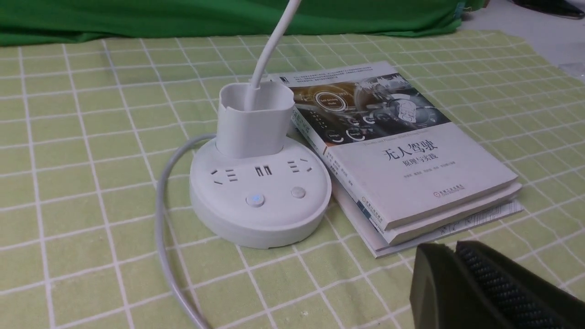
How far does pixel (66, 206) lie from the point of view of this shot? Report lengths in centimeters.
35.3 cm.
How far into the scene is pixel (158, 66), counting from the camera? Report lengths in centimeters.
52.8 cm.
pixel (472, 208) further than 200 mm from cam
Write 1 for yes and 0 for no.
1
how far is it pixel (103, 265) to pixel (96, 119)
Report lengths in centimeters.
18.4 cm.
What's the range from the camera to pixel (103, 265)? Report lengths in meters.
0.321 m.
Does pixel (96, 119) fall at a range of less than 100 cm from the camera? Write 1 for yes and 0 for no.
1
